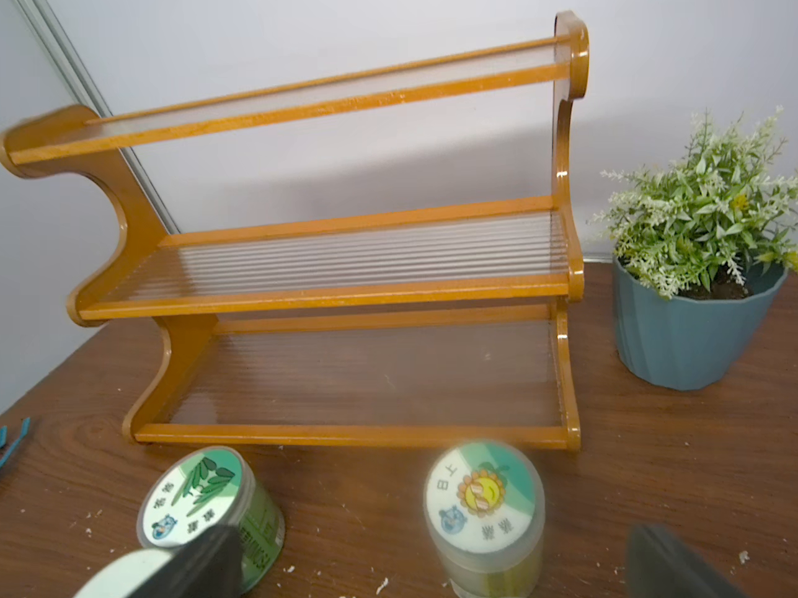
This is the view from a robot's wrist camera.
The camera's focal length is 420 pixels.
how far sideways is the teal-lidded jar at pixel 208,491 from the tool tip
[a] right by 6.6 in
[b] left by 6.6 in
[b]
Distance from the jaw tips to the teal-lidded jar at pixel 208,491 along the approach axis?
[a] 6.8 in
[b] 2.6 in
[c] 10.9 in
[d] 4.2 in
[a]
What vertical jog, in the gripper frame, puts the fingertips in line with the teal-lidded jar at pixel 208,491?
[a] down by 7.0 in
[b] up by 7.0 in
[a]
